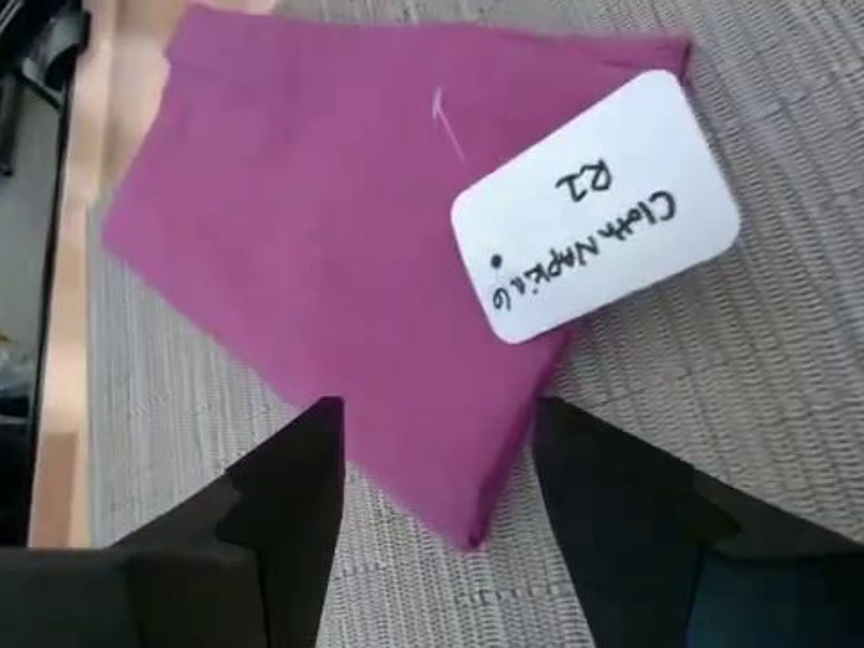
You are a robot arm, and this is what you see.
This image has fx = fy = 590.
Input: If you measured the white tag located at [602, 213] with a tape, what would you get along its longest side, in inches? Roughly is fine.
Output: 2
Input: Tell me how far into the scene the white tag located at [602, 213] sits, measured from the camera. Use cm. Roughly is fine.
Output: 11
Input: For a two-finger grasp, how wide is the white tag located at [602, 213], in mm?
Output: 34
